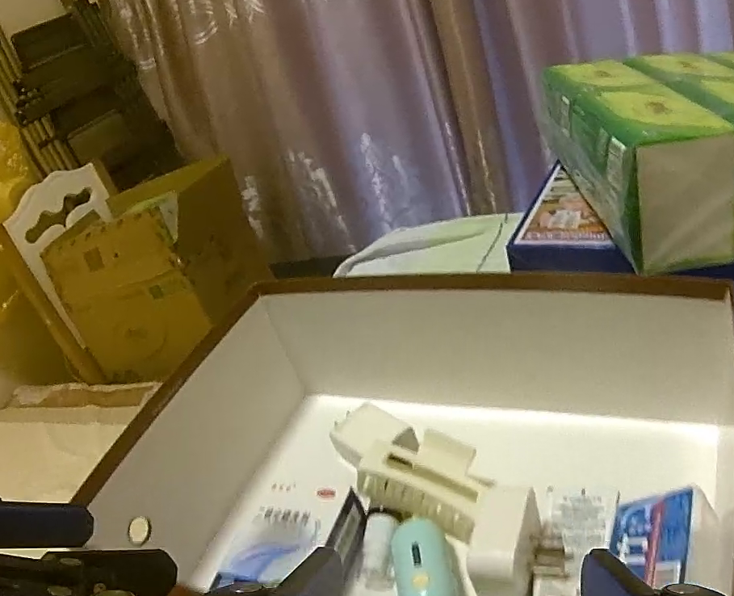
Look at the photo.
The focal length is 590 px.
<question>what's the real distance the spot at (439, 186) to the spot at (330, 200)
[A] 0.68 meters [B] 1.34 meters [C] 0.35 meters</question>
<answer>[C]</answer>
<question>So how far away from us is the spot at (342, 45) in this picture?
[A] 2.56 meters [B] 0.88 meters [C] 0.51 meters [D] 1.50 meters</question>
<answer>[D]</answer>
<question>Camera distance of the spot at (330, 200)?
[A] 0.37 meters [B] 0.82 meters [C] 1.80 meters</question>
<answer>[C]</answer>
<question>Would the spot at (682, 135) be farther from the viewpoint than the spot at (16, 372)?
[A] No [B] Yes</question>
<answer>[A]</answer>
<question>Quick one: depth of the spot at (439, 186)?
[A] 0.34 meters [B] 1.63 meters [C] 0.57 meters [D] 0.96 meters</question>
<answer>[B]</answer>
